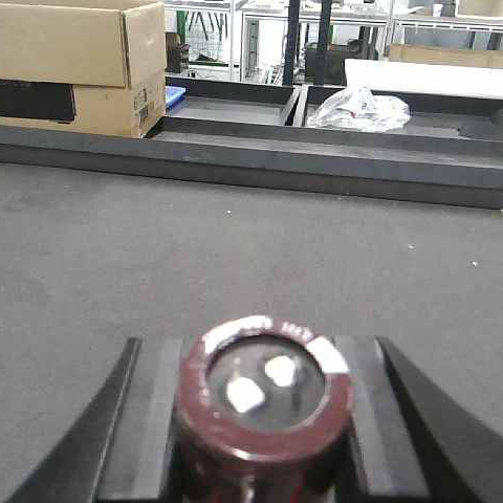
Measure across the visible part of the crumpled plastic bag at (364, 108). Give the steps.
Actual size ≈ 28.2 cm
Edges: (320, 105), (409, 112)
Size in the image = √((409 − 320)² + (112 − 105)²) = 89 px
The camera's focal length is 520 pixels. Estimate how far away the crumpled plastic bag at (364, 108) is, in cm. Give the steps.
Distance = focal length × actual size / size in the image = 520 × 28.2 / 89 = 164.8 cm
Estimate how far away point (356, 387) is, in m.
0.092
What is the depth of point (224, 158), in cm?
97.7
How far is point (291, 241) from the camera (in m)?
0.817
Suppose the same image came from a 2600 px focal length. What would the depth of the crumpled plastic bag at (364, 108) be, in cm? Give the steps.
Distance = focal length × actual size / size in the image = 2600 × 28.2 / 89 = 823.8 cm
